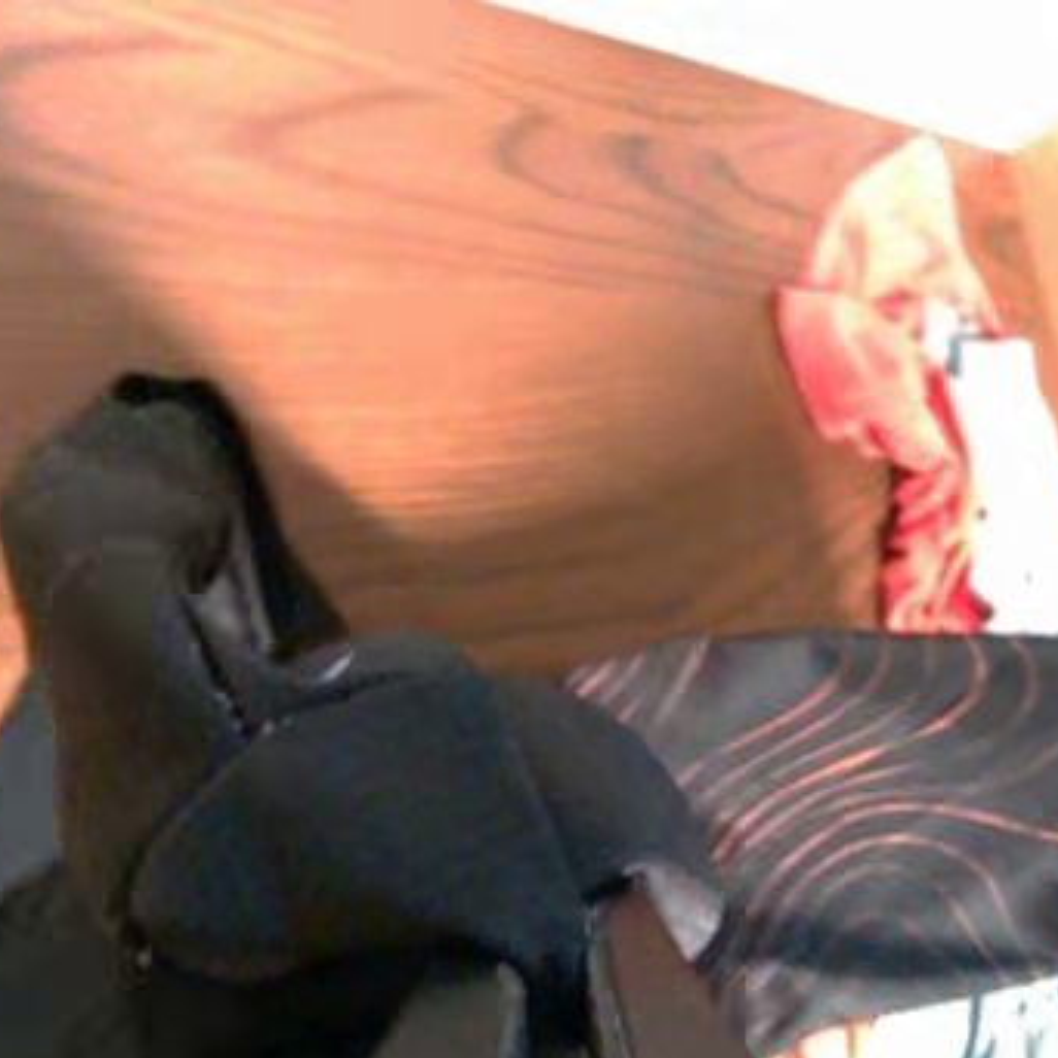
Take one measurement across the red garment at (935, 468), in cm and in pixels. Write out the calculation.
True size ≈ 30.1 cm
Edge pixels: (844, 197), (986, 616)
Size in pixels = √((986 − 844)² + (616 − 197)²) = 442 px
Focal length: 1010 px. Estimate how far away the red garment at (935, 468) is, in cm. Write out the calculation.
Distance = focal length × true size ÷ size in pixels = 1010 × 30.1 ÷ 442 = 68.8 cm
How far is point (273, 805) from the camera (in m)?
0.09
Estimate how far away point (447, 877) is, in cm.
8.3
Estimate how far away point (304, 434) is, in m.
0.41
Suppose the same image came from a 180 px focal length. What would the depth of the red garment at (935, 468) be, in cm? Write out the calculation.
Distance = focal length × true size ÷ size in pixels = 180 × 30.1 ÷ 442 = 12.3 cm
